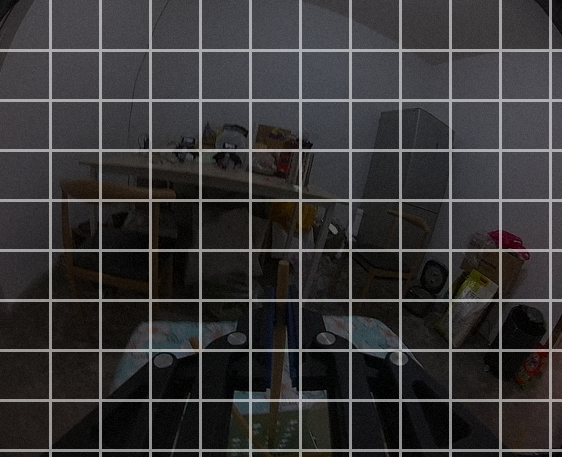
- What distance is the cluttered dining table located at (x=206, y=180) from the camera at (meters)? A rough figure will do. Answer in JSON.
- {"value_m": 0.9}
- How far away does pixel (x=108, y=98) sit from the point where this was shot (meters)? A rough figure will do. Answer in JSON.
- {"value_m": 1.3}
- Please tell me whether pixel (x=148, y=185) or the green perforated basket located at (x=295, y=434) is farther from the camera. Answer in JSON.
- {"value": "pixel (x=148, y=185)"}
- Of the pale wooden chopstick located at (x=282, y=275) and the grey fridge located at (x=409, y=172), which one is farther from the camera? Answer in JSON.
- {"value": "grey fridge"}
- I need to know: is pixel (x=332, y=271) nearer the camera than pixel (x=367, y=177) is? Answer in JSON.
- {"value": true}
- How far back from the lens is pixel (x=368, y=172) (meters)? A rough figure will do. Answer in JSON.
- {"value_m": 2.3}
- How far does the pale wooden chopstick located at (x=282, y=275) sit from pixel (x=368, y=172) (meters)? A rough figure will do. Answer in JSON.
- {"value_m": 2.5}
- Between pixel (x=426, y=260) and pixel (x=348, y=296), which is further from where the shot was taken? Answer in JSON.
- {"value": "pixel (x=426, y=260)"}
